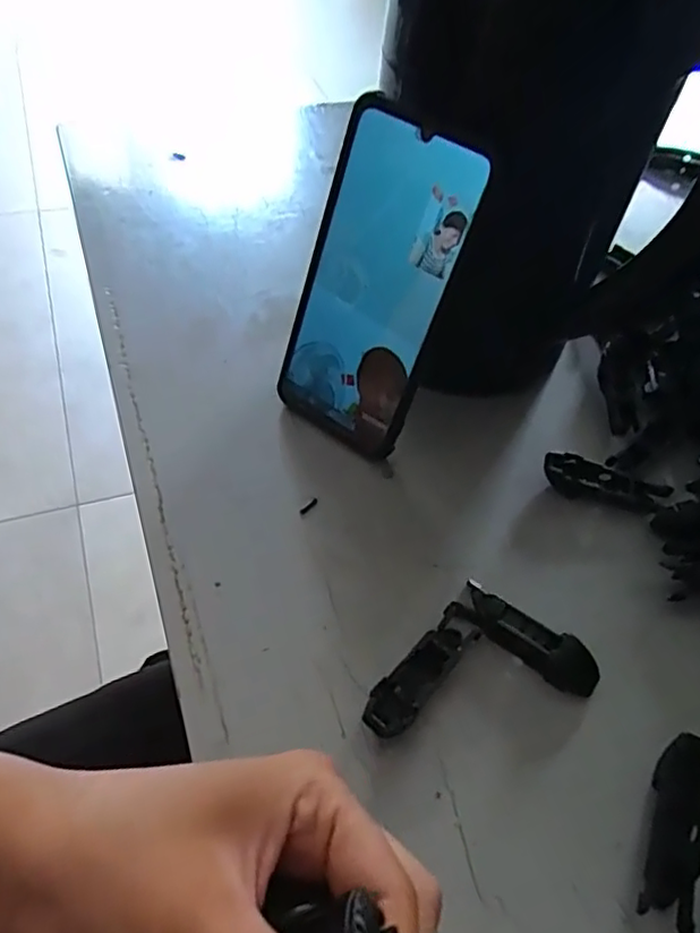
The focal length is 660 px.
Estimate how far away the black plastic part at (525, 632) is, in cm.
31.0
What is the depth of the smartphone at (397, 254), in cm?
33.2
